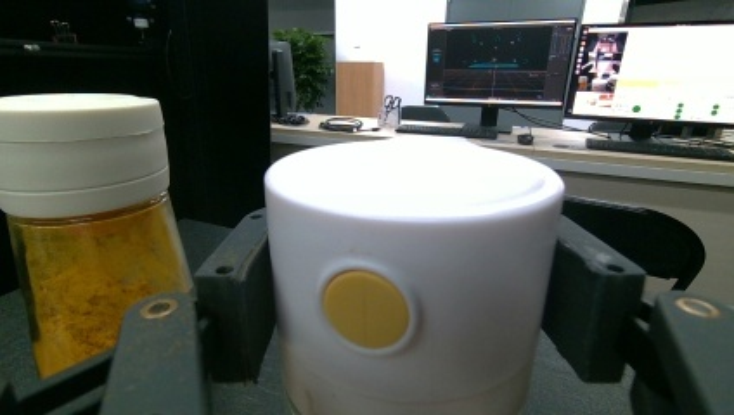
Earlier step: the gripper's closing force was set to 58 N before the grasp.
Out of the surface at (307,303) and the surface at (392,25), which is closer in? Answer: Weighing the surface at (307,303) against the surface at (392,25) for camera distance, the nearer is the surface at (307,303).
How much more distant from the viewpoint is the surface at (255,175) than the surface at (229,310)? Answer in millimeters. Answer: How much farther the surface at (255,175) is than the surface at (229,310) from the camera: 1421 millimetres.
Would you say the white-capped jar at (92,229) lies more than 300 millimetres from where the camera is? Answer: no
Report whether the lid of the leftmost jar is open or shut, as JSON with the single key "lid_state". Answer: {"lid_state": "shut"}
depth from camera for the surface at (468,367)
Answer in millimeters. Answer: Along the camera's viewing axis, the surface at (468,367) is 64 millimetres out.
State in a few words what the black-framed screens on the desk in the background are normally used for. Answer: Displaying a computer's output
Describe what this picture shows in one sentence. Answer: Dark gripper fingers hold a white-topped container with a round yellow button, beside a jar of orange-yellow powder, with a desk and computer monitors in the background.
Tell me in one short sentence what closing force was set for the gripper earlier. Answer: The closing force was set to 58 N.
